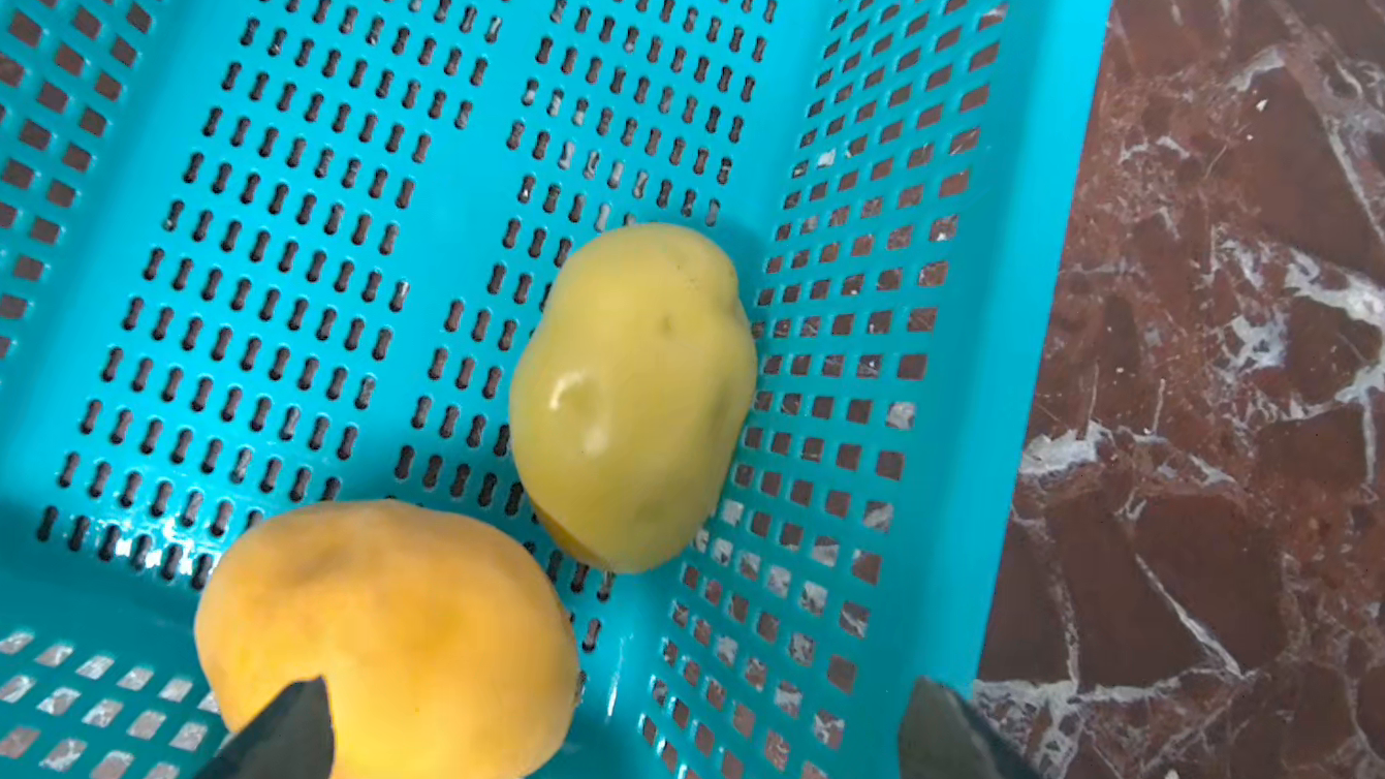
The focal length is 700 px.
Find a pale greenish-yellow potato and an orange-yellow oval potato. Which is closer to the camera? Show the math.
Pale greenish-yellow potato: pixel (631, 397), depth ≈ 17.8 cm
Orange-yellow oval potato: pixel (391, 646), depth ≈ 14.8 cm
Compare the depths: 14.8 < 17.8
Closer: orange-yellow oval potato
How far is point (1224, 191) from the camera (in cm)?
28.3
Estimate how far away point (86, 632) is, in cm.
19.0
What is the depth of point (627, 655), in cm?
22.1
